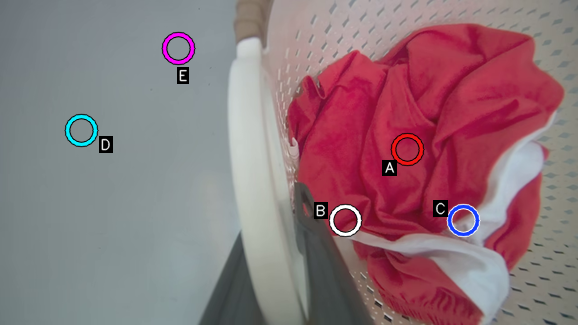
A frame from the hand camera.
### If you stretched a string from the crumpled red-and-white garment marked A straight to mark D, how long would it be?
Approximately 48.6 centimetres.

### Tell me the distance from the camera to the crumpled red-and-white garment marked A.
Around 15.9 centimetres.

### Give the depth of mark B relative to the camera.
About 15.9 centimetres.

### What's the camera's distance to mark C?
Depth: 13.6 centimetres.

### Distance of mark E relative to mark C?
Roughly 44.7 centimetres in a straight line.

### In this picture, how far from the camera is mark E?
It's about 37.6 centimetres away.

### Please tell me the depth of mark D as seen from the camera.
Around 36.3 centimetres.

